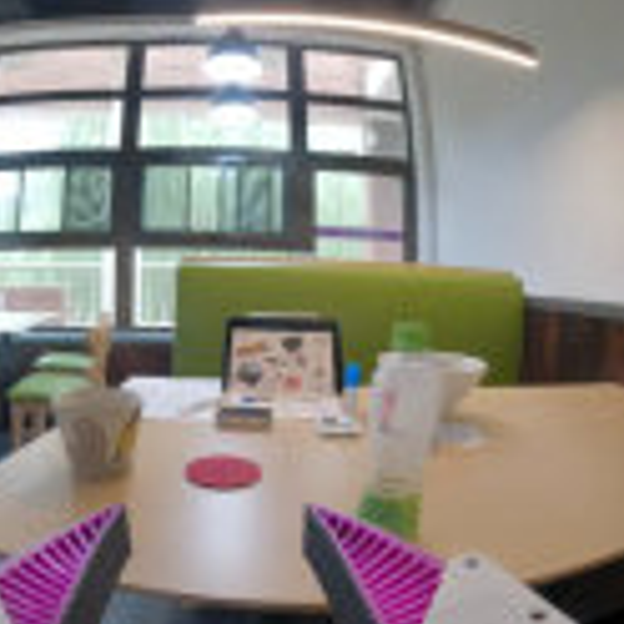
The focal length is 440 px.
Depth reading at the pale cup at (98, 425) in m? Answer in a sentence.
The pale cup at (98, 425) lies at roughly 0.40 m from the camera.

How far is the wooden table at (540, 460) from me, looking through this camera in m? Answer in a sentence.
The camera sees the wooden table at (540, 460) at a depth of 0.52 m.

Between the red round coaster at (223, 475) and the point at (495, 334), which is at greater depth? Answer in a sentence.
In this photo, of the red round coaster at (223, 475) and the point at (495, 334), the more distant one is the point at (495, 334).

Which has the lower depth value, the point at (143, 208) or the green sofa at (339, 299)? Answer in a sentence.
The nearer to the camera, of the point at (143, 208) and the green sofa at (339, 299), is the green sofa at (339, 299).

